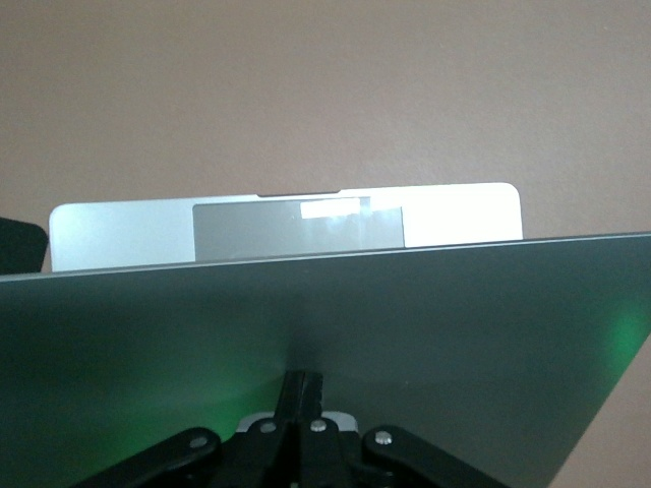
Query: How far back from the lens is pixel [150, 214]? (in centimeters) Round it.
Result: Looks like 24 centimeters.
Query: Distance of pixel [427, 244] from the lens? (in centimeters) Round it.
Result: Maybe 26 centimeters.
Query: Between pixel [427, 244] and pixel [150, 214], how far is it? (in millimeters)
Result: ~180 millimeters
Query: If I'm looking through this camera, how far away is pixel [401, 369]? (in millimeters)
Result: Pixel [401, 369] sits about 156 millimeters away.
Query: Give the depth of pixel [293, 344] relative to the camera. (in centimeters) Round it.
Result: Looks like 14 centimeters.
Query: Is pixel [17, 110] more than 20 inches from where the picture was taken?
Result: No.
